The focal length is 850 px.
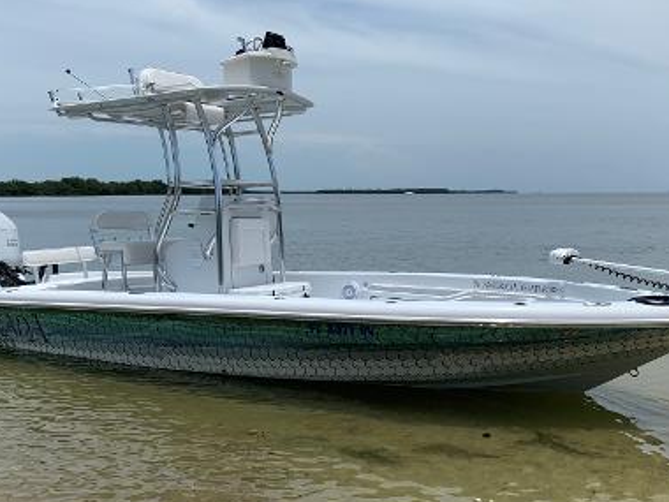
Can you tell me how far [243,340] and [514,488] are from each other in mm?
3253

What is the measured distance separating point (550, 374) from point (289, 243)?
1051 inches

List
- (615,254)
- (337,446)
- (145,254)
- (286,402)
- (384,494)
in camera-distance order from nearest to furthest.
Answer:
(384,494), (337,446), (286,402), (145,254), (615,254)

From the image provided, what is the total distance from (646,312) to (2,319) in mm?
7168

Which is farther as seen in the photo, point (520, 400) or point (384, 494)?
point (520, 400)

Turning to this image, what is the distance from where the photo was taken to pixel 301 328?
7.73 meters

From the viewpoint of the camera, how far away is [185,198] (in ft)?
31.5

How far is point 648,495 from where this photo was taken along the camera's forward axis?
5687 mm

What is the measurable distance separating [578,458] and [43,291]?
6.20 m

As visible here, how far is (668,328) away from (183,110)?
5597mm

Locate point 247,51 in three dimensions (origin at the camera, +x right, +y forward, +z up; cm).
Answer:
(-91, 891, 207)

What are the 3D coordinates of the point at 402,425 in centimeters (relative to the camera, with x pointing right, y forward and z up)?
(58, 727, -149)

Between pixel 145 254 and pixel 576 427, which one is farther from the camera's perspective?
pixel 145 254

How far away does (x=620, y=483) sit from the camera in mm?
5909

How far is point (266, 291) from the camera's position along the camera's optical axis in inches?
352

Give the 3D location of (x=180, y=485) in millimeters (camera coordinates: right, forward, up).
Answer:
(-1061, 5781, -1612)

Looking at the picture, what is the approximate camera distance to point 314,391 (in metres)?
8.30

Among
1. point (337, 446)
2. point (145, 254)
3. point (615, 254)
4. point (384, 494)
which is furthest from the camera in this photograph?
point (615, 254)

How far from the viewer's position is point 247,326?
802 centimetres

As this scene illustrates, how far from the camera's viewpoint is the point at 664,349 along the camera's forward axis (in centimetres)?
691

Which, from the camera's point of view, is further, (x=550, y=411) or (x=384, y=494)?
(x=550, y=411)

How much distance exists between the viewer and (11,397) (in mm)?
8383

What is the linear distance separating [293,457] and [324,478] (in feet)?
1.75
